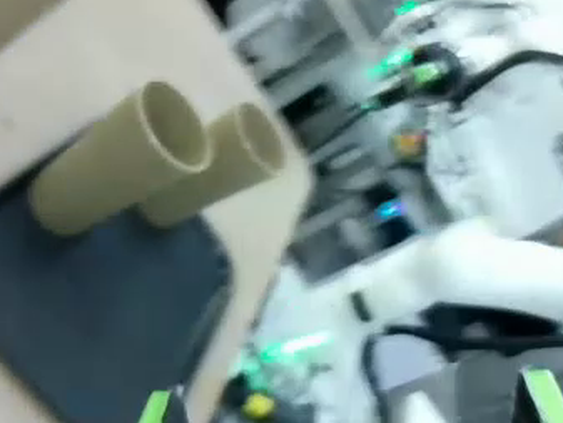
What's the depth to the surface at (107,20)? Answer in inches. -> 29.9 in
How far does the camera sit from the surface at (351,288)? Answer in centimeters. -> 100.6 cm
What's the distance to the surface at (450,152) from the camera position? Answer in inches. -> 103.9 in
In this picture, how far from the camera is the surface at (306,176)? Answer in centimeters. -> 109.2 cm
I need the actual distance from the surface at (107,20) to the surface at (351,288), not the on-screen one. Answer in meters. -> 0.570 m
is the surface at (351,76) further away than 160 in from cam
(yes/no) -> no
